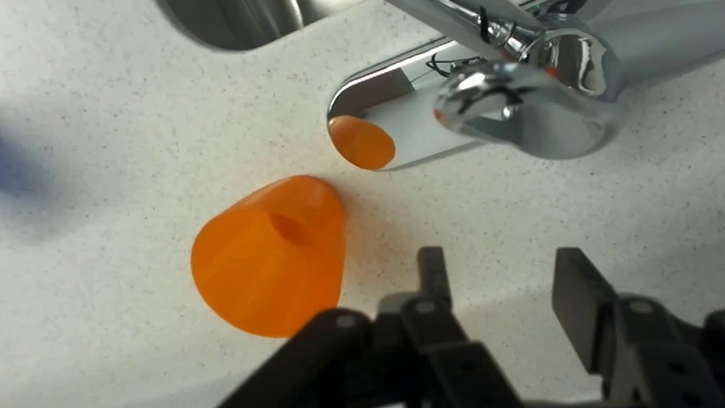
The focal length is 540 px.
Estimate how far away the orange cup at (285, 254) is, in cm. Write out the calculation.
True span: about 9.0 cm
Opposite edges: (207, 305), (346, 216)
Span in pixels = sqrt((346 - 207)^2 + (305 - 216)^2) = 165 px
Distance = focal length * true span / span in pixels = 540 * 9.0 / 165 = 29.5 cm
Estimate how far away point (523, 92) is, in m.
0.124
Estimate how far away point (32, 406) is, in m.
0.441
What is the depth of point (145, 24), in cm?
30.2
